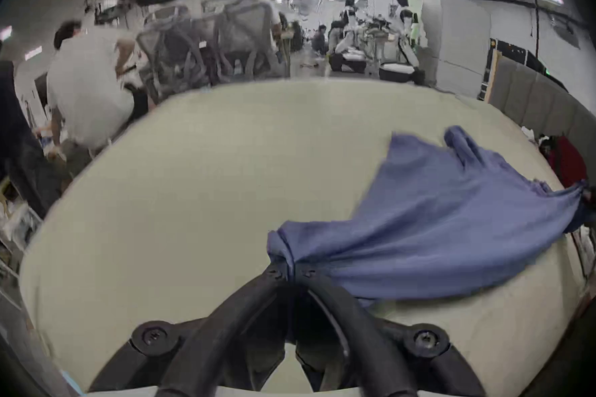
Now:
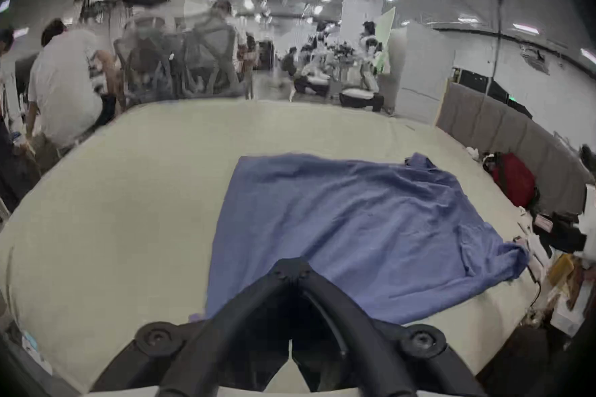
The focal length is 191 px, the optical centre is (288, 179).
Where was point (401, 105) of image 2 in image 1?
[442, 79]
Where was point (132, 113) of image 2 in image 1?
[165, 106]
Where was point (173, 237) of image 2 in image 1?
[255, 254]
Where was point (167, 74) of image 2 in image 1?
[198, 62]
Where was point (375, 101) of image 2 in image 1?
[417, 75]
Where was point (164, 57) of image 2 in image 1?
[193, 45]
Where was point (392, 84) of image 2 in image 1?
[431, 57]
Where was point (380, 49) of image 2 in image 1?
[416, 20]
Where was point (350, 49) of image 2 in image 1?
[385, 22]
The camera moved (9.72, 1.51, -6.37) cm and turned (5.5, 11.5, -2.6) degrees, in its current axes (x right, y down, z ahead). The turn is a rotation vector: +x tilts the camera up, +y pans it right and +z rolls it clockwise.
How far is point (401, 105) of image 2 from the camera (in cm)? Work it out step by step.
Match in image 1: (442, 79)
Lens distortion: too large to triangulate
Depth ~ 276.5 cm
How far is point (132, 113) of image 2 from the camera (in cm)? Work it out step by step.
Match in image 1: (165, 106)
Lens distortion: too large to triangulate
Depth ~ 74.4 cm
